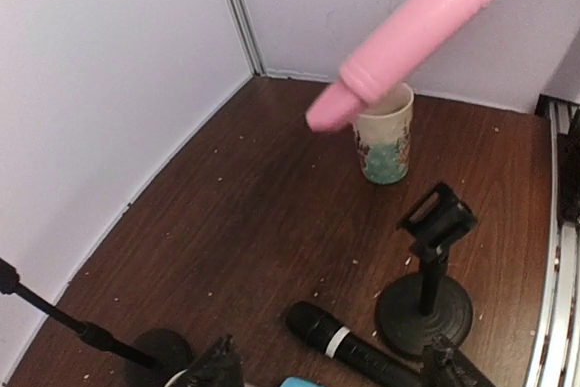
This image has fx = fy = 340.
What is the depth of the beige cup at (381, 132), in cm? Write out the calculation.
Actual size ≈ 7.8 cm
Endpoints: (353, 131), (410, 135)
Size in pixels = √((410 - 353)² + (135 - 131)²) = 57 px
Distance = focal length · actual size / size in pixels = 340 · 7.8 / 57 = 46.5 cm
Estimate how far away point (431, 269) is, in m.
0.261
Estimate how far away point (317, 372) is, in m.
0.341
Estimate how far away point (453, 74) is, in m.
0.654
